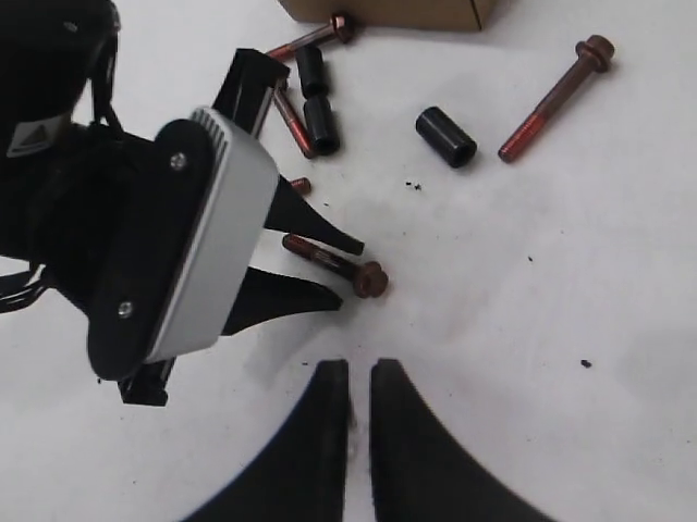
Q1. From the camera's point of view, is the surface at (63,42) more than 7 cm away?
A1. Yep.

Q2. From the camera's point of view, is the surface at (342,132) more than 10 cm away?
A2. Yep.

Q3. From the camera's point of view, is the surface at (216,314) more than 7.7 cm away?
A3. Yep.

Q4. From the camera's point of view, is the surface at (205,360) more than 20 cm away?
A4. Yep.

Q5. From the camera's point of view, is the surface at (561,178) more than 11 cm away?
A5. Yep.

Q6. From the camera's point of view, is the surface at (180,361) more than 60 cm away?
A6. Nope.

